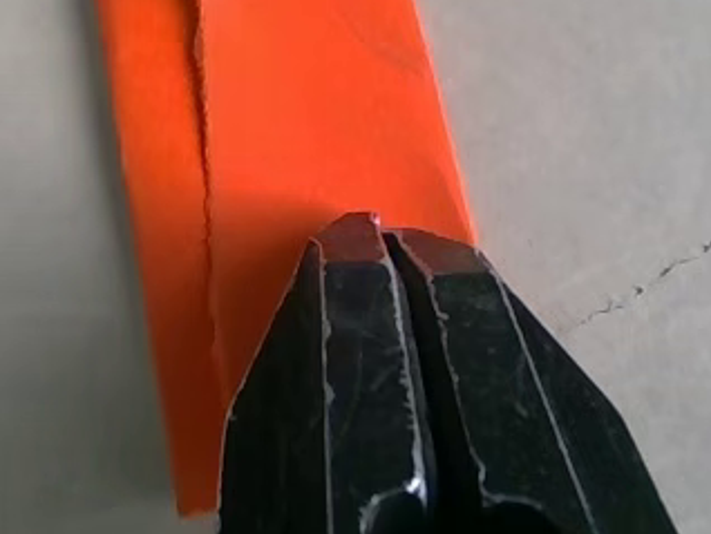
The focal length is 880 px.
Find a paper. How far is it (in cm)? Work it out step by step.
Location: (269, 61)
Endpoints: (110, 72), (416, 21)
Size in pixels = sqrt((416 - 110)^2 + (72 - 21)^2) = 310 px
True size ≈ 4.1 cm
Depth = focal length * true size / size in pixels = 880 * 4.1 / 310 = 11.6 cm
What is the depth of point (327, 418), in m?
0.062
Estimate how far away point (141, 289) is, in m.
0.101
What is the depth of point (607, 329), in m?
0.103
